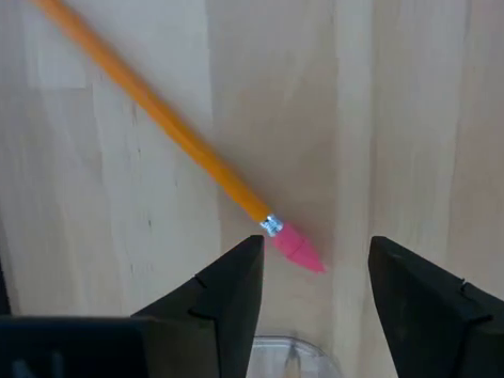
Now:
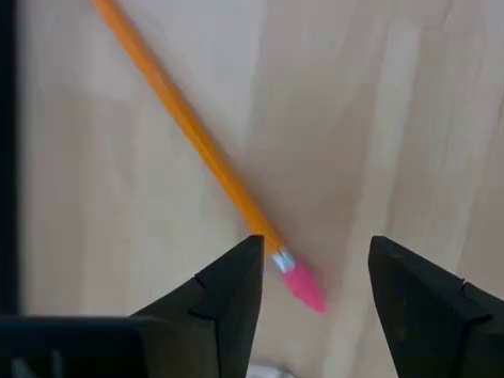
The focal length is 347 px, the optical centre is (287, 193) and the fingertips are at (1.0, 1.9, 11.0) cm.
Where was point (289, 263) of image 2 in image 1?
[277, 227]
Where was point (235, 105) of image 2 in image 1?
[194, 82]
